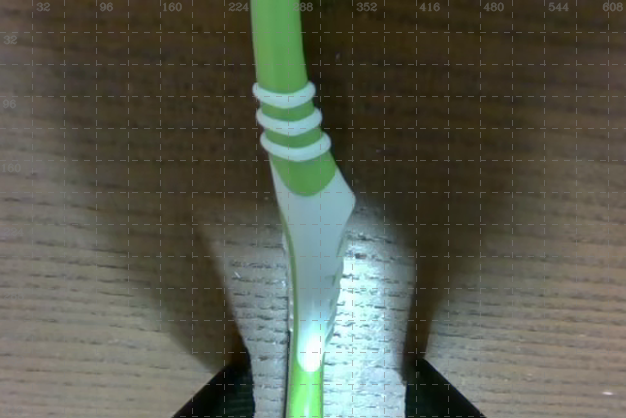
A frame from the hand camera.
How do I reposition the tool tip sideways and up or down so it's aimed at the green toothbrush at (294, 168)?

0.002 m to the left; 0.055 m up

